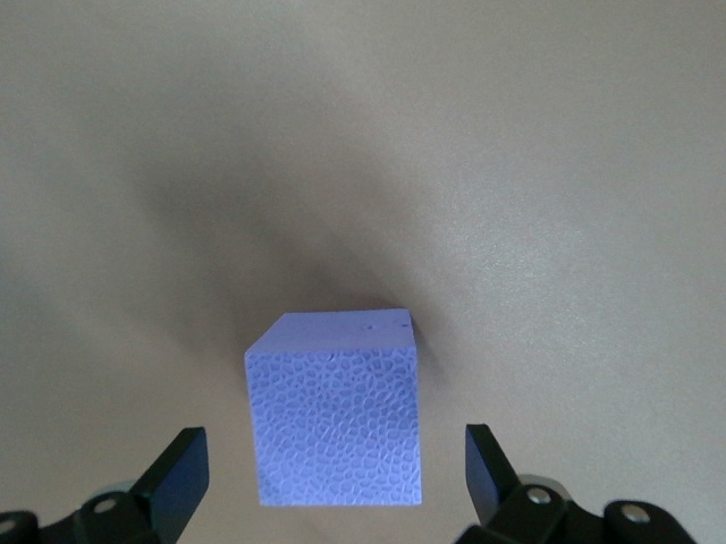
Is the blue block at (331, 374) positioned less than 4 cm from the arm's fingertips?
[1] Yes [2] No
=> 1
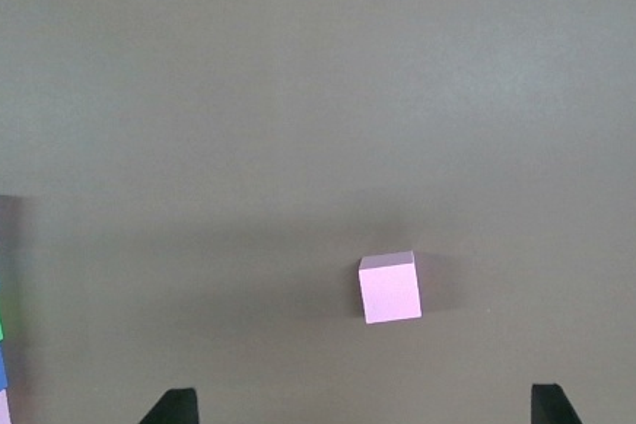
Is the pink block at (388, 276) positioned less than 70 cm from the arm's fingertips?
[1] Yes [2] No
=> 1
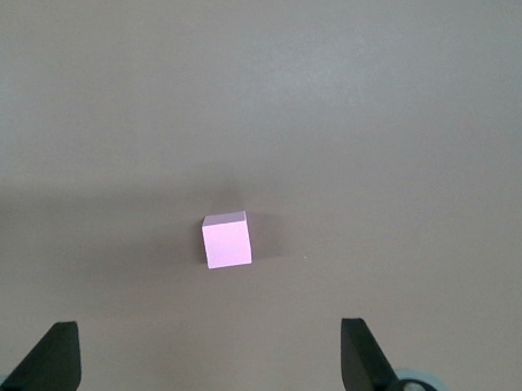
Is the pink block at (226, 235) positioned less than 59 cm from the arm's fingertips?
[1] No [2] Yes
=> 2
